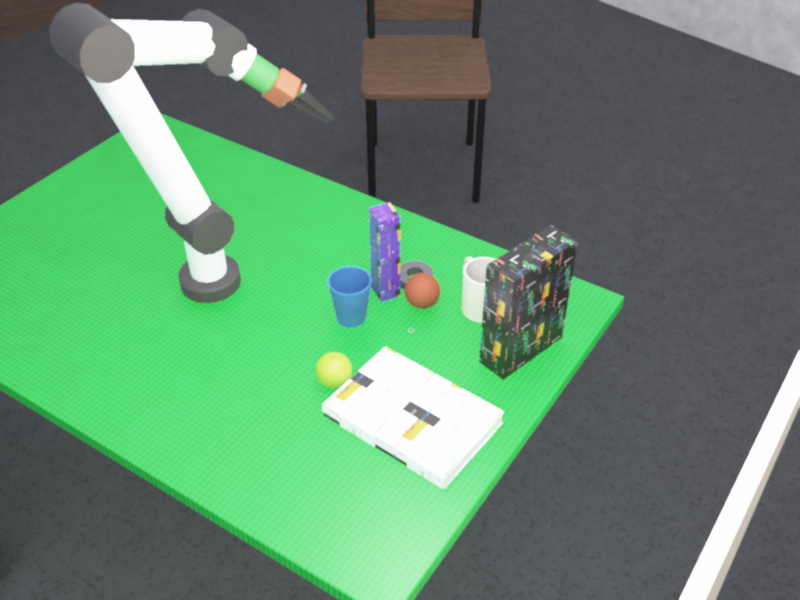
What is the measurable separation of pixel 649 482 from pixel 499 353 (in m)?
1.135

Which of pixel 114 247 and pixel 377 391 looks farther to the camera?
pixel 114 247

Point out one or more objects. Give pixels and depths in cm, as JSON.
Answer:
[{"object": "box", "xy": [526, 300], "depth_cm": 150.5}]

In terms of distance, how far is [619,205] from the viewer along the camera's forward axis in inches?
134.47

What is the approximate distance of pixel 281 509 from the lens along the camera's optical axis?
1.404 m

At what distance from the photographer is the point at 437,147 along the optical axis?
3700mm

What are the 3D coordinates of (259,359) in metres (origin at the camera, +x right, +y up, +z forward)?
(-0.246, -0.104, 1.635)

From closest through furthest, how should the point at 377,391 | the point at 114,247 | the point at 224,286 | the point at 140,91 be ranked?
the point at 140,91
the point at 377,391
the point at 224,286
the point at 114,247

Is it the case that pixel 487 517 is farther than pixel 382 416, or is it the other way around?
pixel 487 517

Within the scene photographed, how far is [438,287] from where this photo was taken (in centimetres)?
170.2

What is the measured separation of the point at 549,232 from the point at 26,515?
165.1cm

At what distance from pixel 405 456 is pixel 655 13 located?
3.650 metres

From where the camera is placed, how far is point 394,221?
1629mm

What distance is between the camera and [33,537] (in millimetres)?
2379

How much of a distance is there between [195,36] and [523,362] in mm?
777

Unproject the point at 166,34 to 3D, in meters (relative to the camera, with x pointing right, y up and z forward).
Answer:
(-0.368, 0.418, 1.472)

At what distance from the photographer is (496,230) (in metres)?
3.308

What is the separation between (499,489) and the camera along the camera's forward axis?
8.158 ft
